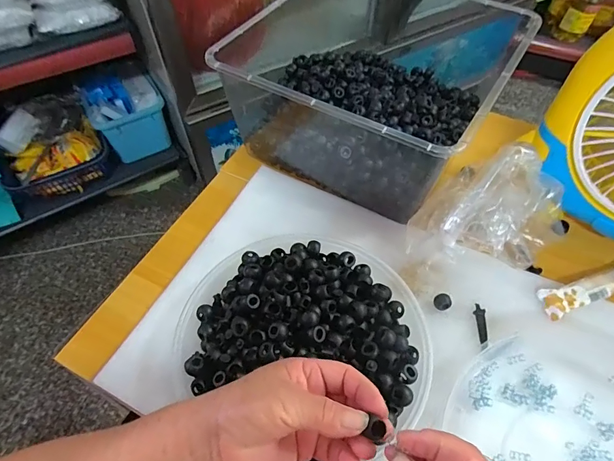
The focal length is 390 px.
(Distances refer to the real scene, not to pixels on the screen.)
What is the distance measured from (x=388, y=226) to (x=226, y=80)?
10.94 inches

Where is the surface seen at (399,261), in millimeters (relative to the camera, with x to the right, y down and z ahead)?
(104, 37, 441)

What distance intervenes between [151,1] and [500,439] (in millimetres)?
978

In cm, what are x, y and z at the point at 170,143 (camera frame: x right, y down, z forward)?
(-41.8, -26.1, 119.9)

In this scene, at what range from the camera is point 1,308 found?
1062mm

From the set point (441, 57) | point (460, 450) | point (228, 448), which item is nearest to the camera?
point (460, 450)

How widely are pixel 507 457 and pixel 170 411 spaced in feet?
0.93

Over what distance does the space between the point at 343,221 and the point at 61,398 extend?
890 mm

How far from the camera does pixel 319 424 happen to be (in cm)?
22.9

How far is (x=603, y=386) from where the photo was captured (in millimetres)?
355

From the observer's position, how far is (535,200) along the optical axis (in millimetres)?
385

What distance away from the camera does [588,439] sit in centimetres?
33.0

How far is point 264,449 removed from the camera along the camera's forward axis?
24.4cm

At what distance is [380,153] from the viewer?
1.519 feet

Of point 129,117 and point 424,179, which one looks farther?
point 129,117

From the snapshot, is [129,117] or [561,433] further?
[129,117]

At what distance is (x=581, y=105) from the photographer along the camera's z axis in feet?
1.32

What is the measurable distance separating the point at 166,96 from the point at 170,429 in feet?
3.49

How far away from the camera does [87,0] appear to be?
958 mm

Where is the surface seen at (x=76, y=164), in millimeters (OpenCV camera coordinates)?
(-627, -176, 1056)

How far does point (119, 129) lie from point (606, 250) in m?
1.11

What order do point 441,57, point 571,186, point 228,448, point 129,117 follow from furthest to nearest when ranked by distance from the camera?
point 441,57
point 129,117
point 571,186
point 228,448
